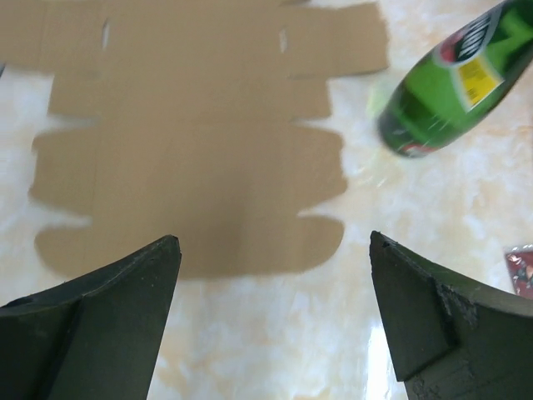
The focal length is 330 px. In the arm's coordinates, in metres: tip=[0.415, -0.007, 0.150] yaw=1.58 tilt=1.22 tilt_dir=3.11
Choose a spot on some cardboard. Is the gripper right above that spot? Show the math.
Cardboard: at (196, 154)
Where the gripper would land: (256, 275)
Offset right in the picture ≈ -0.055 m
Offset up in the picture ≈ 0.105 m
Picture right, in the arm's axes = (cos(yaw), sin(yaw)) = (cos(1.58), sin(1.58)) = (-0.009, 1.000)
Picture up, in the arm's axes = (-sin(yaw), cos(yaw)) = (-1.000, -0.009)
Move = offset right × picture right + offset up × picture up = -0.055 × (-0.009, 1.000) + 0.105 × (-1.000, -0.009) = (-0.105, -0.056) m
Target = tip + move = (0.415, -0.007) + (-0.105, -0.056) = (0.310, -0.063) m
Length of the move = √((-0.105)² + (-0.056)²) = 0.119 m
Lined up (within 0.02 m)? 0.119 ≥ 0.02, so no
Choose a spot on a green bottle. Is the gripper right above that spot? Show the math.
Green bottle: at (463, 78)
Where the gripper would land: (256, 275)
Offset right in the picture ≈ 0.127 m
Offset up in the picture ≈ 0.114 m
Picture right, in the arm's axes = (cos(yaw), sin(yaw)) = (cos(1.58), sin(1.58)) = (-0.009, 1.000)
Picture up, in the arm's axes = (-sin(yaw), cos(yaw)) = (-1.000, -0.009)
Move = offset right × picture right + offset up × picture up = 0.127 × (-0.009, 1.000) + 0.114 × (-1.000, -0.009) = (-0.115, 0.126) m
Target = tip + move = (0.415, -0.007) + (-0.115, 0.126) = (0.300, 0.119) m
Length of the move = √((-0.115)² + 0.126²) = 0.171 m
Lined up (within 0.02 m)? 0.171 ≥ 0.02, so no
